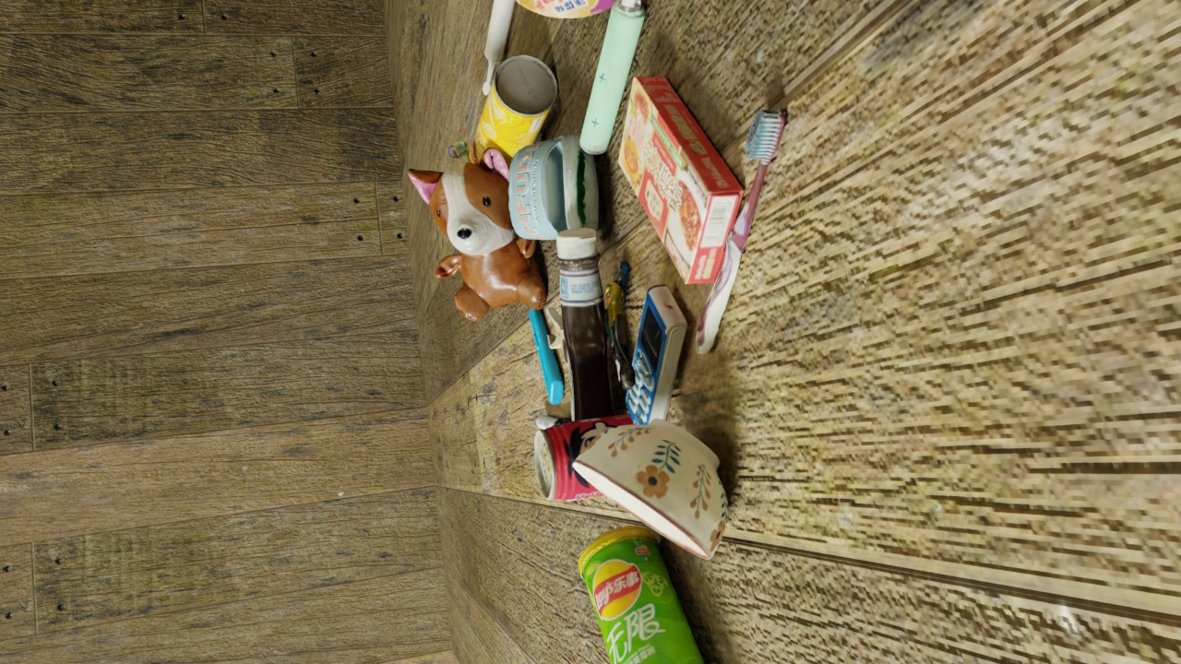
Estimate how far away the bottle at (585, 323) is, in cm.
76.4
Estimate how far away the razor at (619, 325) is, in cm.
69.5
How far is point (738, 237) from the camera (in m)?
0.517
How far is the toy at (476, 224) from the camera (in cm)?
100.3
